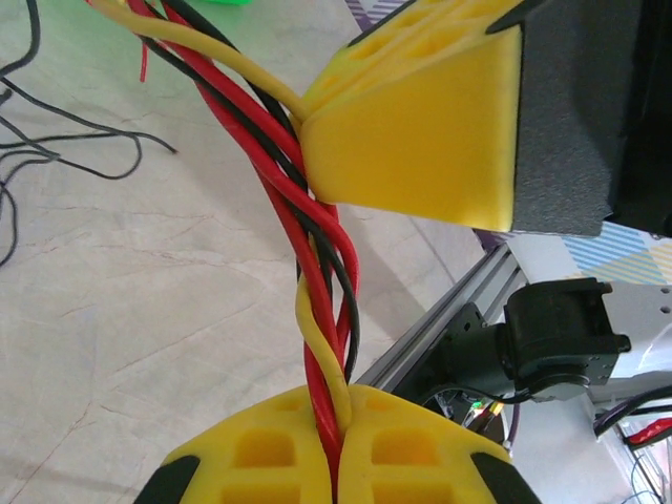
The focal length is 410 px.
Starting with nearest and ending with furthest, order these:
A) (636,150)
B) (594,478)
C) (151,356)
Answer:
(636,150) → (151,356) → (594,478)

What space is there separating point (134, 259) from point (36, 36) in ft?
0.51

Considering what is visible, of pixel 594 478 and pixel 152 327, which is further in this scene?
pixel 594 478

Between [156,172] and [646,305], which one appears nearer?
[156,172]

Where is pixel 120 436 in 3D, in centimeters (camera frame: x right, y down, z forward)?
(-10.5, 9.1, 20.4)

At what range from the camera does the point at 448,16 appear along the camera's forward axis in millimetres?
79

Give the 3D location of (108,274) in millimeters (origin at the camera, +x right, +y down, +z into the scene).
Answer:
(-124, 12, 230)

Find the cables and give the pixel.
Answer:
(320, 252)

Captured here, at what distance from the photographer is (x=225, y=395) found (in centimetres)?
24.8

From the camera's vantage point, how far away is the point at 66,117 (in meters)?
0.25

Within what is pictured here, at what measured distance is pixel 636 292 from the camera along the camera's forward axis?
12.26 inches

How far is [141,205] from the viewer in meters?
0.26

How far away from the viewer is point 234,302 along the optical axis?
27.8 centimetres

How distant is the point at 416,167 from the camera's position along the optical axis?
0.07 m

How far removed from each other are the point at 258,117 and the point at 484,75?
3.8cm

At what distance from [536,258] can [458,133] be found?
65.3 centimetres

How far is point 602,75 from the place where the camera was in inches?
2.82
